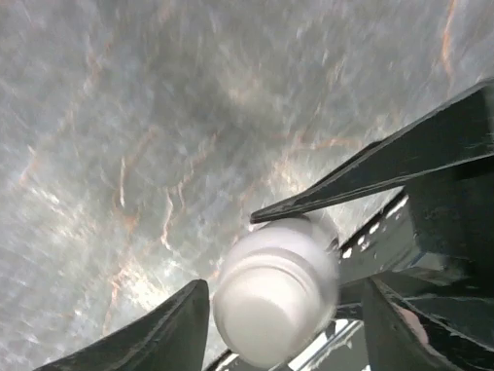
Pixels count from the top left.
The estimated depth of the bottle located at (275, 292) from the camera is 12.0 cm.
